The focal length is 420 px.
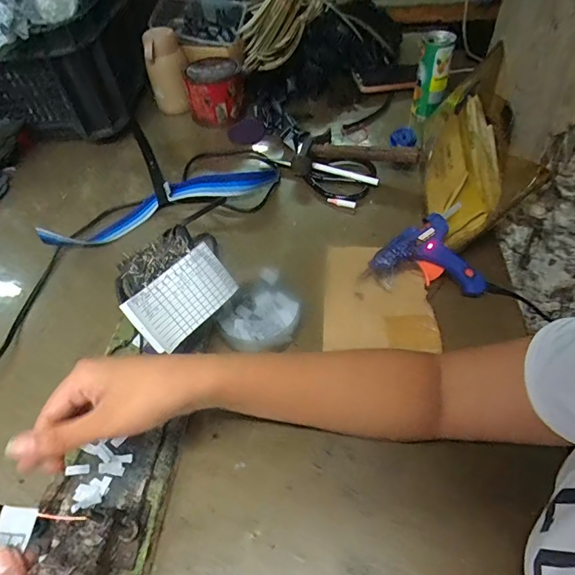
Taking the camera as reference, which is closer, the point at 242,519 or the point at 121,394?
the point at 121,394

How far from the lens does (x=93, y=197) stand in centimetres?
69.9

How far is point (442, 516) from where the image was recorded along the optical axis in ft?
1.160

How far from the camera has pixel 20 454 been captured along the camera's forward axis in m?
0.261

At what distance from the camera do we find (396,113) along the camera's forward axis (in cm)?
74.6

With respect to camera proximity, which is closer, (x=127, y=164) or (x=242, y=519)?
(x=242, y=519)

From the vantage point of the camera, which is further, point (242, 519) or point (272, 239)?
point (272, 239)

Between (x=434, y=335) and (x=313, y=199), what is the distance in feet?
0.917

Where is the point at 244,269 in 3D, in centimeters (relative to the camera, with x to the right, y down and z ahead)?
(-5.5, -2.4, 54.4)

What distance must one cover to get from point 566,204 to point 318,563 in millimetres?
433

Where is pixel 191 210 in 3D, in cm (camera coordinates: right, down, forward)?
(-14.3, -11.4, 62.2)

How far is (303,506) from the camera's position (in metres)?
0.373

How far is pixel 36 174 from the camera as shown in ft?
2.410

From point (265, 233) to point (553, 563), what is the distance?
0.463 meters

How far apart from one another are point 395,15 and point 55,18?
33.10 inches

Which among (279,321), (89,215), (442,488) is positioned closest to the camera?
(442,488)

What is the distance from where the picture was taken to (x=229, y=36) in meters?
0.826

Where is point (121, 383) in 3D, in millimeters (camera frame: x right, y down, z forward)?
(-112, 65, 282)

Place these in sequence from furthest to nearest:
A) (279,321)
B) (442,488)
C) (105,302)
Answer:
(105,302) → (279,321) → (442,488)

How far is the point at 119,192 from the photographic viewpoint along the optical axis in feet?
2.284

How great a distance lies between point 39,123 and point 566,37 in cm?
79.8

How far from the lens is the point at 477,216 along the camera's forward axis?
19.51 inches

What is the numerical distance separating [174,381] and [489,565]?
28.7cm
